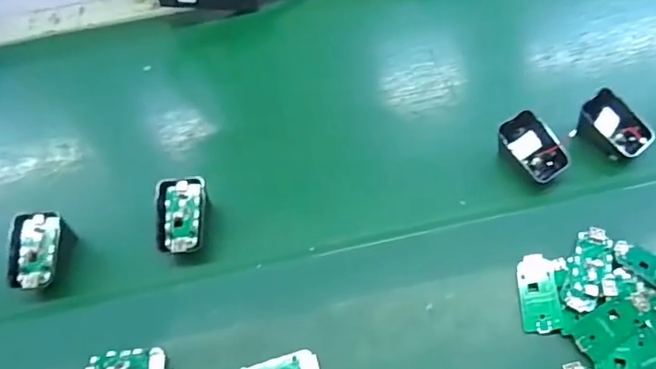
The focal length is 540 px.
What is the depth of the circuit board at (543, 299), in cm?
44.8
